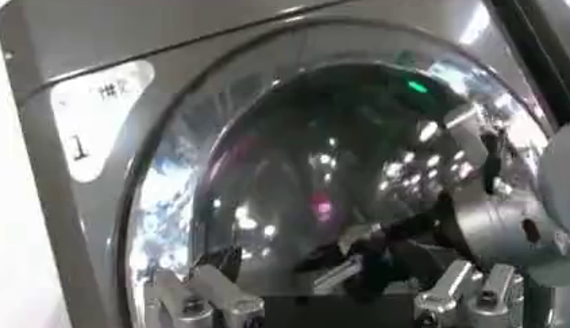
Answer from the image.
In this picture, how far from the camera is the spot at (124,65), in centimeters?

About 53.1 centimeters.

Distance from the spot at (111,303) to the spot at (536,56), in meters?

About 0.779 meters.

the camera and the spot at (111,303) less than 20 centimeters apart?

No.

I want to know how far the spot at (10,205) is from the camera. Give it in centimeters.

About 126.0 centimeters.

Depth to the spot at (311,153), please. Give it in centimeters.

About 53.4 centimeters.

